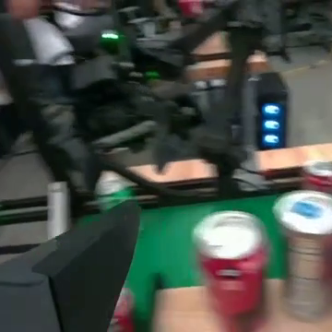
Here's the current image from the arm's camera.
<question>What's the distance from my viewpoint to the cans at 231,254? [cm] Digits only.</question>
<answer>23.6</answer>
<question>Would the point at 144,122 be more than 74 centimeters from the camera in this shot?</question>
<answer>nope</answer>
<question>Which one is closer up, the point at 114,264 or the point at 159,235?</question>
<answer>point at 114,264</answer>
<question>i need the depth for the point at 217,28
[cm] Digits only.</question>
<answer>51.3</answer>
<question>i need the depth for the point at 45,152
[cm] Digits only.</question>
<answer>66.0</answer>
